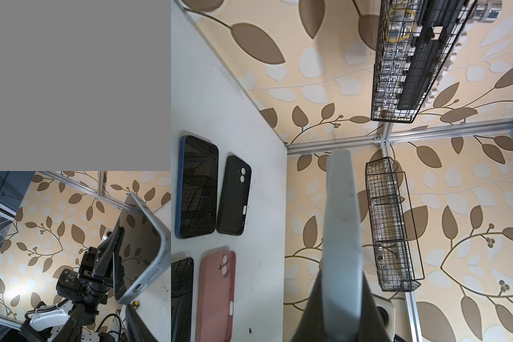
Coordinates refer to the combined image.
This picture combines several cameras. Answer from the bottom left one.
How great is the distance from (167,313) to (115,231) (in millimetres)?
315

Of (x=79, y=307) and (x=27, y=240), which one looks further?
(x=27, y=240)

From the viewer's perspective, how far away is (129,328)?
2.93 inches

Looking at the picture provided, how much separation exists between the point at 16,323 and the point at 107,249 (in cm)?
88.5

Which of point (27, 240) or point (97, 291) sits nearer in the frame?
point (97, 291)

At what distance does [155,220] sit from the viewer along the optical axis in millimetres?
55

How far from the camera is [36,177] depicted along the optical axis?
0.81 meters

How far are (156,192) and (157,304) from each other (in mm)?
554

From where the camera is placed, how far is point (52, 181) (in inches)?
31.52

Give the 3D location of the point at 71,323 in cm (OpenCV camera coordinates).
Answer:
(-0.9, 4.4, 7.2)

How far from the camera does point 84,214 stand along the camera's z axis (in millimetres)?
762

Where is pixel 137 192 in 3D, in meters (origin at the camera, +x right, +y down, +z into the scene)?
(0.327, -0.379, 0.541)

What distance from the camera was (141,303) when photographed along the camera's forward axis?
0.42 m

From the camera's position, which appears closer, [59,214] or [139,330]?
[139,330]

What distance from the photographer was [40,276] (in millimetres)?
773

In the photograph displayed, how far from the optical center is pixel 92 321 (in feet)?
0.93

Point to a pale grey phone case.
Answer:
(164, 253)

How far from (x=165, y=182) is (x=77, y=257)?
0.67m
